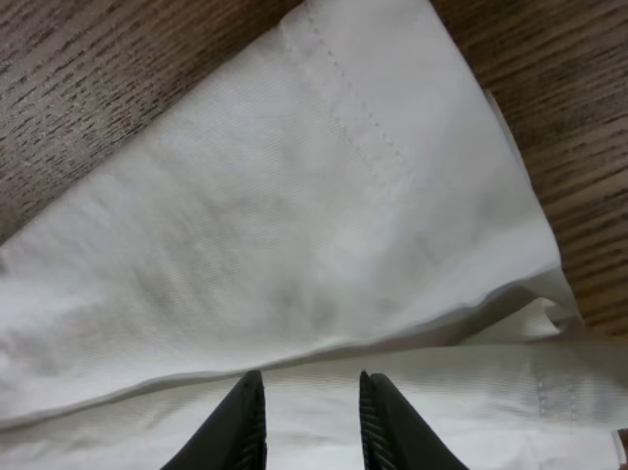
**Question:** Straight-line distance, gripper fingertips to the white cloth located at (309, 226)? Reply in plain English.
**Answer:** Estimated at 3.9 centimetres.

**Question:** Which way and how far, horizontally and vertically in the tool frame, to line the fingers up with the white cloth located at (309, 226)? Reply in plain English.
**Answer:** It's 0.3 centimetres to the left and 2.6 centimetres up.

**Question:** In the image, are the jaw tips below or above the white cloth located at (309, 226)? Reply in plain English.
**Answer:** The jaw tips appear below the white cloth located at (309, 226) in the image.

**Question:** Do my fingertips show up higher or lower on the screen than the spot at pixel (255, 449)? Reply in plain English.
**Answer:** In the frame, the fingertips appear higher than the spot at pixel (255, 449).

